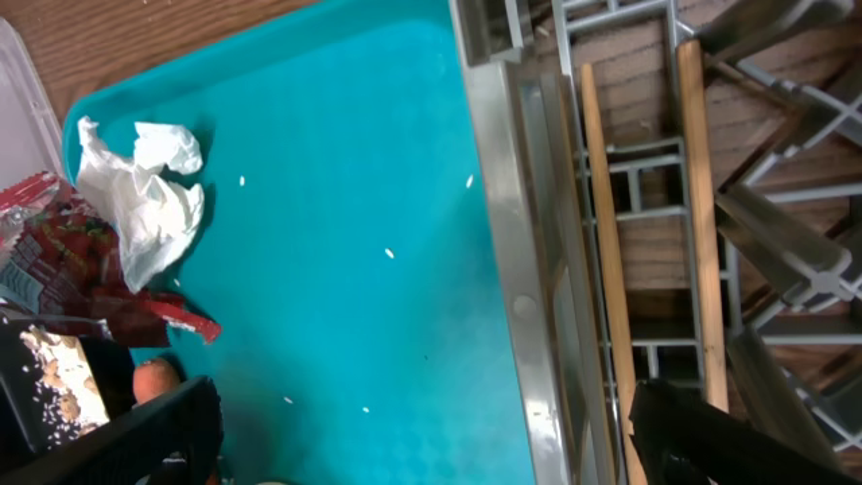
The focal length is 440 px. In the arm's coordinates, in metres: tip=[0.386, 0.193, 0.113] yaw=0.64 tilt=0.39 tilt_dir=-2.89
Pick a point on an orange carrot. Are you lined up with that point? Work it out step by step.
Orange carrot: pixel (152, 380)
Going straight down, the gripper lands at: (520, 251)
Offset right in the image: about -0.242 m
Offset up in the image: about -0.118 m
Image right, in the arm's axes = (cos(yaw), sin(yaw)) = (cos(0.64), sin(0.64)) = (0.802, 0.597)
Image up, in the arm's axes = (-sin(yaw), cos(yaw)) = (-0.597, 0.802)
Move = offset right * image right + offset up * image up = -0.242 * (0.802, 0.597) + (-0.118) * (-0.597, 0.802) = (-0.124, -0.239) m
Goal = tip + move = (0.386, 0.193) + (-0.124, -0.239) = (0.262, -0.046) m
Length of the move = sqrt((-0.124)^2 + (-0.239)^2) = 0.269 m
Lined up (within 0.02 m)? 0.269 >= 0.02, so no
